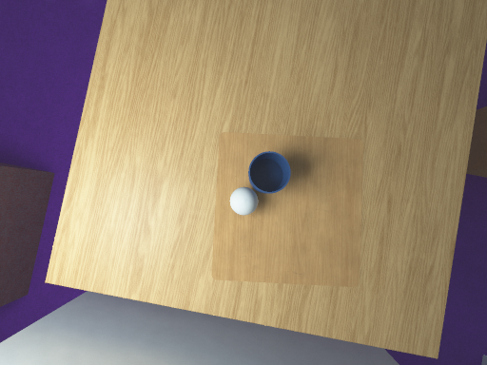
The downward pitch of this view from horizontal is 87 degrees.
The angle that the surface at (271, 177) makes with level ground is 0 degrees.
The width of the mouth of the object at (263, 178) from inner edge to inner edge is 94 millimeters.
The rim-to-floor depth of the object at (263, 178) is 100 millimeters.
